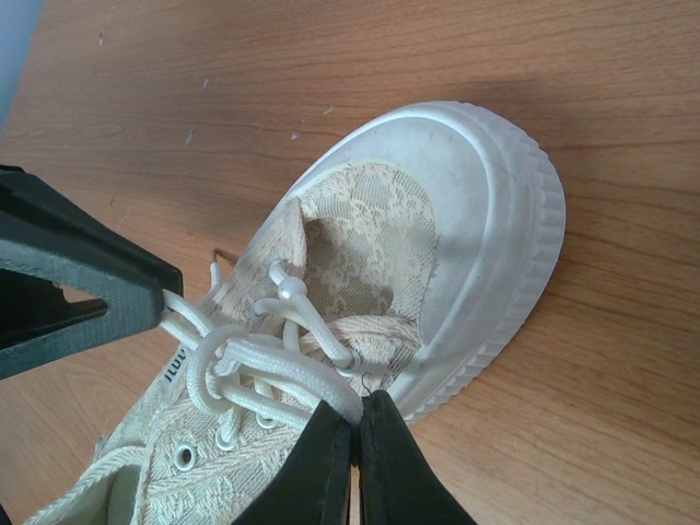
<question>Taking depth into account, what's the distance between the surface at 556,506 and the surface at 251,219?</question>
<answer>19.1 cm.</answer>
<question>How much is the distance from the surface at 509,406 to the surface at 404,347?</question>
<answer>5.3 cm.</answer>
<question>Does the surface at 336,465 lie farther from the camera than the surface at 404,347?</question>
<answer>No.</answer>
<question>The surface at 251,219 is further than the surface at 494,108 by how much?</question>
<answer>7.0 cm.</answer>
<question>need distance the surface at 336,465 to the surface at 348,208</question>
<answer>9.8 cm.</answer>
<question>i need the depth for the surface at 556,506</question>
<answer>13.6 cm.</answer>
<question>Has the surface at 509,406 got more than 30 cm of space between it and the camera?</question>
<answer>No.</answer>
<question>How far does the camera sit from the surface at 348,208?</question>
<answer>14.9 cm.</answer>
